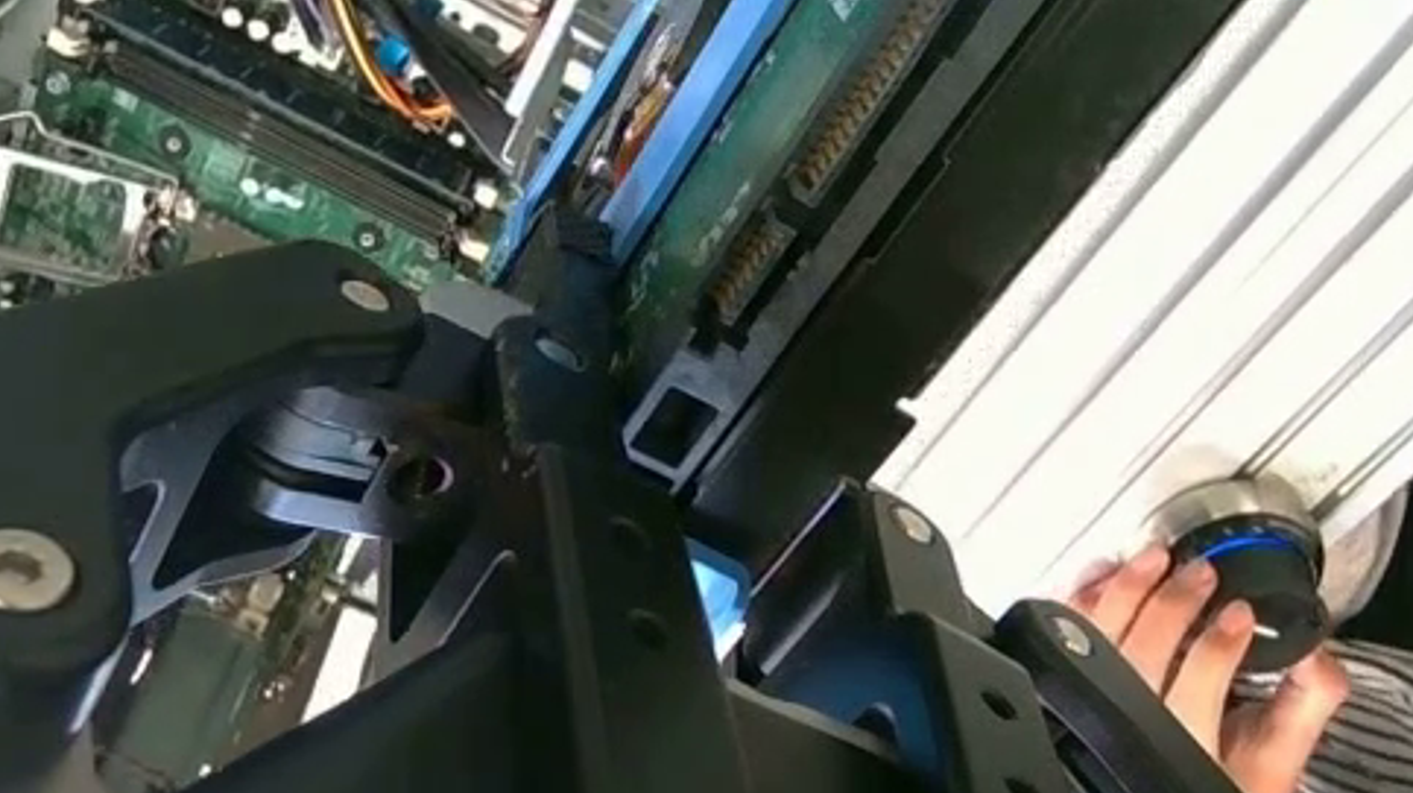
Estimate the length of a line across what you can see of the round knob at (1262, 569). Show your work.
Physical span ≈ 7.2 cm
Edge pixels: (1207, 487), (1315, 647)
Apparent span = √((1315 - 1207)² + (647 - 487)²) = 193 px
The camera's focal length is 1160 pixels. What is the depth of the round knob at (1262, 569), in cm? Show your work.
Distance = focal length × physical span / apparent span = 1160 × 7.2 / 193 = 43.3 cm
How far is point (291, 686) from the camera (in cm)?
46.2
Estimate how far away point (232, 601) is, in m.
0.482
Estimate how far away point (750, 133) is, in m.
0.136
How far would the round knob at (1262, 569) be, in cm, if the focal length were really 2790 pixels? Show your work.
Distance = focal length × physical span / apparent span = 2790 × 7.2 / 193 = 104.1 cm
